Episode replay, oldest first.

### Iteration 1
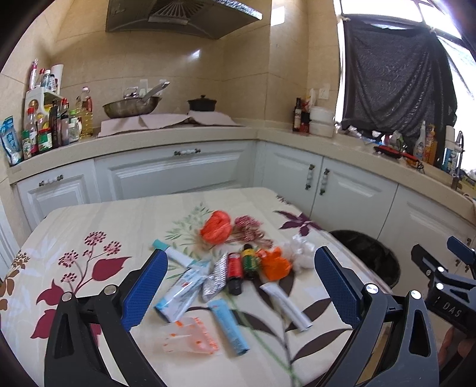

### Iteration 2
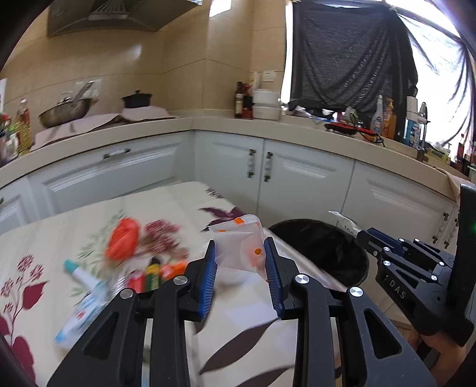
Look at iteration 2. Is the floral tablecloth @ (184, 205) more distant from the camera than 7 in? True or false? True
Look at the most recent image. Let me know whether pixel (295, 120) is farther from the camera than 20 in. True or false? True

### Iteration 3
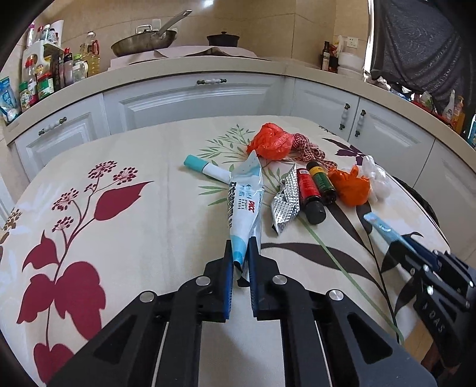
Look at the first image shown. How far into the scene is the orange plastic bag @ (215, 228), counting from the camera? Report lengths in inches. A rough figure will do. 12 in

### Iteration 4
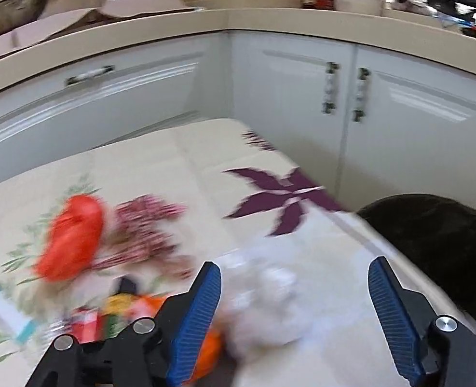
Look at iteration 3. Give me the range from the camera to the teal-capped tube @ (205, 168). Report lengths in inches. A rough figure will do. 9 in
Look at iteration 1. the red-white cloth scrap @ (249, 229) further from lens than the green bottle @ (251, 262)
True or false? True
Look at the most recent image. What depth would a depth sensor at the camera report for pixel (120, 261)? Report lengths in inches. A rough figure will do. 9 in
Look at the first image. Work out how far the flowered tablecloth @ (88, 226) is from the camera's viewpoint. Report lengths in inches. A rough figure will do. 13 in
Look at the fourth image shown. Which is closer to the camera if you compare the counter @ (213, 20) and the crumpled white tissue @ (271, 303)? The crumpled white tissue
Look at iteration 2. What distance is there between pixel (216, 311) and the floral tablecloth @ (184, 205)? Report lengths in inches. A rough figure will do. 10 in
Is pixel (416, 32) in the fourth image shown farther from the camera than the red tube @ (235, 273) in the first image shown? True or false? True
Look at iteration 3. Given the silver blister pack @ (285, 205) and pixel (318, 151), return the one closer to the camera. The silver blister pack @ (285, 205)
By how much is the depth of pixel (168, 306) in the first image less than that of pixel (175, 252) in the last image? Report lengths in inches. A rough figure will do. 2 in
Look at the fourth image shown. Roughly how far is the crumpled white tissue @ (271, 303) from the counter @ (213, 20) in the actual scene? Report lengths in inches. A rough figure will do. 30 in
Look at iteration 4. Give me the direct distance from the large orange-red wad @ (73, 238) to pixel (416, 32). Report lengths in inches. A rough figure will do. 22 in
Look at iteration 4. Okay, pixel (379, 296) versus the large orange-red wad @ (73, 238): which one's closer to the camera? Pixel (379, 296)
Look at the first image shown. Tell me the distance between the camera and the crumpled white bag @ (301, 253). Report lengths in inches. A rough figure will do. 11 in
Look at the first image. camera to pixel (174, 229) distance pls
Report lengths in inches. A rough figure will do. 14 in
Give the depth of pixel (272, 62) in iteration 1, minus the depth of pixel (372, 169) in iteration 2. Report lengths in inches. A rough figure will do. 17 in
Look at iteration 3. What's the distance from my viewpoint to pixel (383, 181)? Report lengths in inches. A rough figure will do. 8 in
